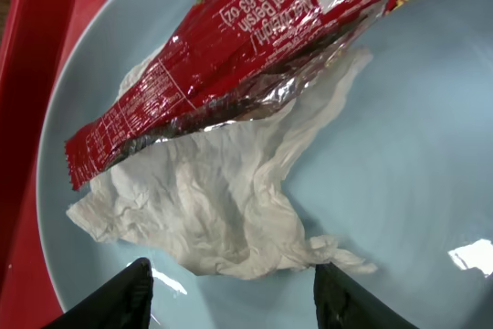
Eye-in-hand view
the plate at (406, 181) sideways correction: 0.06 metres right
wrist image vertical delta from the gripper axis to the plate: 0.02 metres up
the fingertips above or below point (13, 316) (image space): above
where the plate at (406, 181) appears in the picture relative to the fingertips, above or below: above
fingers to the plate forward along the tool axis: 0.02 metres
